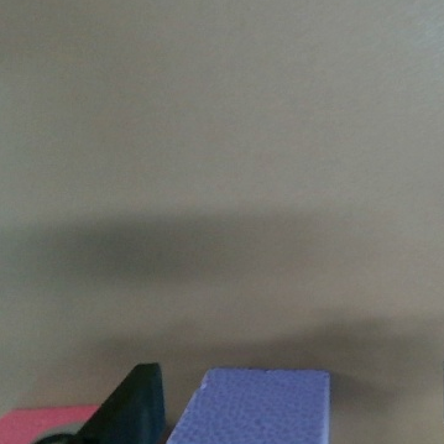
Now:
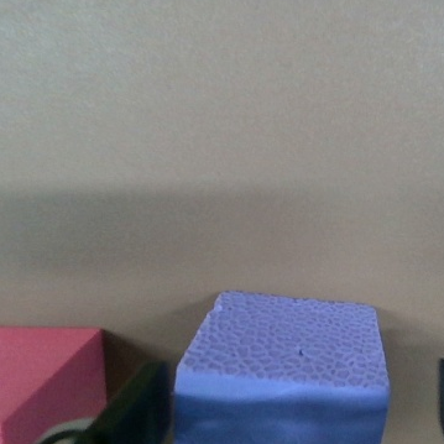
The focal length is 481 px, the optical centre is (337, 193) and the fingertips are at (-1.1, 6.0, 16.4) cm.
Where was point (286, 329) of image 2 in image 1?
[252, 401]
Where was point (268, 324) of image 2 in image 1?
[240, 397]
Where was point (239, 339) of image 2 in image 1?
[214, 414]
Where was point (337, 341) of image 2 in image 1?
[289, 409]
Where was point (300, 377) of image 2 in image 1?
[254, 443]
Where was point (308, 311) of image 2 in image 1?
[273, 381]
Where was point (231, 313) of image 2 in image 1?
[213, 390]
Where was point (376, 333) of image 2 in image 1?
[323, 398]
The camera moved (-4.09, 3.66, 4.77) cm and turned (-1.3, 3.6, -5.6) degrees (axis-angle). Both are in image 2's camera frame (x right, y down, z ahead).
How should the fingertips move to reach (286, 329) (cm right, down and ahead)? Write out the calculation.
Same point in image 1: (252, 401)
Lens distortion: small
Corrected for the turn = (252, 401) rotated by (1.3, -3.6, 5.6) degrees = (202, 380)
Parallax in x = 202 − 286 = -84 px
Pixels from centre = 202 − 337 = -135 px
Depth = (focal length × move right − pixels from centre × move ahead) ÷ parallax = (481 × (-4.09) − (-135) × 4.77) ÷ (-84) = (-1967.29 − (-643.95)) ÷ (-84) = -1323.34 ÷ (-84) = 15.8 cm
Right of the camera = (x − centre x) × depth ÷ focal length = (286 − 337) × 15.8 ÷ 481 = -1.7 cm
Down from the camera = (y − centre y) × depth ÷ focal length = (329 − 193) × 15.8 ÷ 481 = 4.5 cm
From the fingertips = (right, down, depth) − fingertips = (-1.7, 4.5, 15.8) − (-1.1, 6.0, 16.4) = (-0.6, -1.5, -0.6) cm
Would closing now pinch that exact spot? maybe
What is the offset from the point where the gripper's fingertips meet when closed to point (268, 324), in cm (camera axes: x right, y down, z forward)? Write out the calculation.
Same point in image 1: (240, 397)
Lens distortion: small
Corrected for the turn = (240, 397) rotated by (1.3, -3.6, 5.6) degrees = (190, 375)
Parallax in x = 190 − 268 = -78 px
Pixels from centre = 190 − 337 = -147 px
Depth = (focal length × move right − pixels from centre × move ahead) ÷ parallax = (481 × (-4.09) − (-147) × 4.77) ÷ (-78) = (-1967.29 − (-701.19)) ÷ (-78) = -1266.1 ÷ (-78) = 16.2 cm
Right of the camera = (x − centre x) × depth ÷ focal length = (268 − 337) × 16.2 ÷ 481 = -2.3 cm
Down from the camera = (y − centre y) × depth ÷ focal length = (324 − 193) × 16.2 ÷ 481 = 4.4 cm
From the fingertips = (right, down, depth) − fingertips = (-2.3, 4.4, 16.2) − (-1.1, 6.0, 16.4) = (-1.2, -1.6, -0.2) cm
Would closing now pinch that exact spot? maybe
